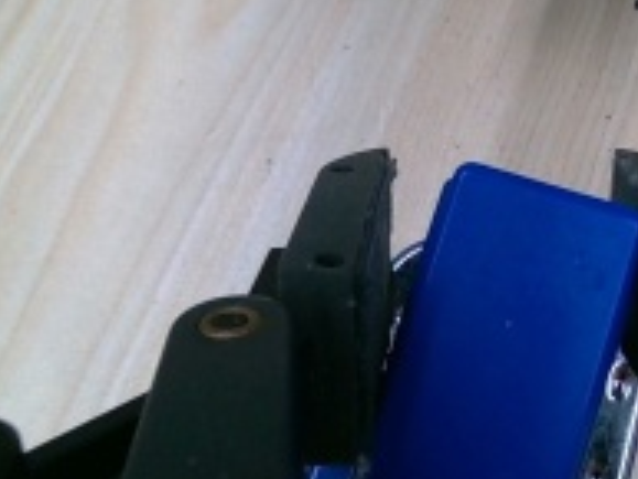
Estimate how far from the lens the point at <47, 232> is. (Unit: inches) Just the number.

7

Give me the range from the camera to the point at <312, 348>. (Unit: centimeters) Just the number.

8

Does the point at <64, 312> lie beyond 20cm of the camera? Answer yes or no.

no

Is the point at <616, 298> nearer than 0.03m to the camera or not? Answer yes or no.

no

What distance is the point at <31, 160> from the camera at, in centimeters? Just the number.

19

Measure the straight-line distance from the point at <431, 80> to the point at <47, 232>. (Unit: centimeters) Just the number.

10

